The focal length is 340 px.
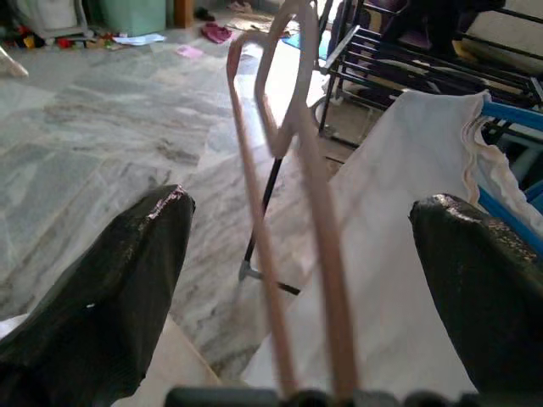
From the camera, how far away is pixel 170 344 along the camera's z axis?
78.9 cm

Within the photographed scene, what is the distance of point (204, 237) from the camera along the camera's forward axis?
3.309ft

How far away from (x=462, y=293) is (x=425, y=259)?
0.058 feet

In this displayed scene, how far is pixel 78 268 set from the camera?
0.208ft

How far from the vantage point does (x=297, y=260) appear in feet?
3.28

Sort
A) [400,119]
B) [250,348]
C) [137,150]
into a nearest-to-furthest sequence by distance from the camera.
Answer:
[400,119] < [250,348] < [137,150]

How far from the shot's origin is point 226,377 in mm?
761

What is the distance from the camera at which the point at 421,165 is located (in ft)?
0.96

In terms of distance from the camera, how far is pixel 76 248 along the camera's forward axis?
3.018 feet

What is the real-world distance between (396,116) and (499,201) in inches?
4.59

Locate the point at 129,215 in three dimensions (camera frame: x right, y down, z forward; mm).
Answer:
(-32, 3, 78)

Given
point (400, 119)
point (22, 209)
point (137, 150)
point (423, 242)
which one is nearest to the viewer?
point (423, 242)

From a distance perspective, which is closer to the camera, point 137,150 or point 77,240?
point 77,240

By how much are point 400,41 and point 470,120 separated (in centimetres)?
86.1

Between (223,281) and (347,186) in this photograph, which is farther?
(223,281)

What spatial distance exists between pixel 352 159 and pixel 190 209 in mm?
290

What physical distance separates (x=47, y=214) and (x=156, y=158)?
15.28 inches

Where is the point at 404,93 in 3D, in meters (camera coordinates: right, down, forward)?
(0.120, -0.098, 0.311)

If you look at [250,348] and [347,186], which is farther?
[250,348]

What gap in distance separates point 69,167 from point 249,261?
0.70 meters

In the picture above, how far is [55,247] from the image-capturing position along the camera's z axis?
0.91 meters

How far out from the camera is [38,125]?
123.6 centimetres

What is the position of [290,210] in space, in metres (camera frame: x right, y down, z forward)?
(0.060, 0.030, 1.138)
